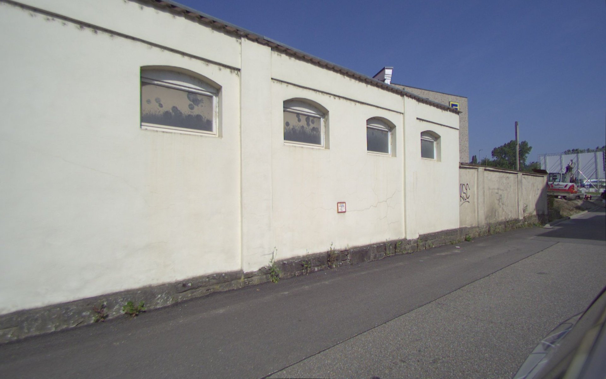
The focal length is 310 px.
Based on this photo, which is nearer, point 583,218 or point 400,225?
point 400,225

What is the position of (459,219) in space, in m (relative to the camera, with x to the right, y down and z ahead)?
(5.08, 1.04, 9.92)

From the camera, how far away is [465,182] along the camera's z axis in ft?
33.4

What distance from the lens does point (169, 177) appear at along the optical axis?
4.28 metres

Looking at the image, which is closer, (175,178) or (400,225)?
(175,178)

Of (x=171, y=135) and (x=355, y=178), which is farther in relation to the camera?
(x=355, y=178)

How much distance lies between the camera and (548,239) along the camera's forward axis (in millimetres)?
10016

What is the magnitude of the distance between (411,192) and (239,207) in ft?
16.1

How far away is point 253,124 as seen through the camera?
516 cm

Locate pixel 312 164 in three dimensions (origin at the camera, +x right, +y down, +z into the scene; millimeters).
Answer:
(254, -391, 6021)

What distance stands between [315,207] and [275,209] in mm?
927

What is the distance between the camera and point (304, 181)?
5889mm

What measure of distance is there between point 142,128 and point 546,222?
63.5ft

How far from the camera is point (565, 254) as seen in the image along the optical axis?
7.62 meters

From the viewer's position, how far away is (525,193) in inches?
563

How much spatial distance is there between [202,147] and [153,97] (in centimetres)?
90

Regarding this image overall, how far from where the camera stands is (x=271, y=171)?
534 cm

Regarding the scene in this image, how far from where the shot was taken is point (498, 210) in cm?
1209

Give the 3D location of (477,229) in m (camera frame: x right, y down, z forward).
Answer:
(6.07, 1.42, 10.65)

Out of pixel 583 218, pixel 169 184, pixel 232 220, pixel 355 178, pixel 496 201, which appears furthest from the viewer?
pixel 583 218

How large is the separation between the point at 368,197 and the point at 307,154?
1.98 meters

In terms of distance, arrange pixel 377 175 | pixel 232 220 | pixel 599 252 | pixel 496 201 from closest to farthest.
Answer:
pixel 232 220 → pixel 377 175 → pixel 599 252 → pixel 496 201

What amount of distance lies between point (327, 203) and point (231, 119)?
2492mm
